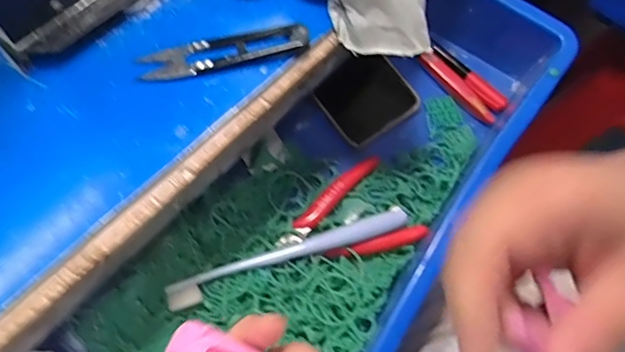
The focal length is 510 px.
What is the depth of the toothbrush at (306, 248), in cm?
37.6
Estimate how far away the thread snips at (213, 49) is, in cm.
29.7
